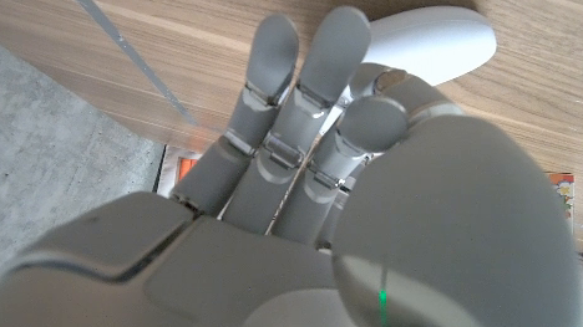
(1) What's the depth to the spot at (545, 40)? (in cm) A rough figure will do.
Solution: 15 centimeters
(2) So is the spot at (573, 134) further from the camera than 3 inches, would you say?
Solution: yep
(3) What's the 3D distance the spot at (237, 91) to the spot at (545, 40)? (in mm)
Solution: 279 millimeters
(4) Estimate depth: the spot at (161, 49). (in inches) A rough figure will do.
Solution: 11 inches
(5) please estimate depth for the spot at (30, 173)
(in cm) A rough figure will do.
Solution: 49 centimeters
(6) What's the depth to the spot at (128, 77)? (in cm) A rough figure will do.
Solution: 39 centimeters
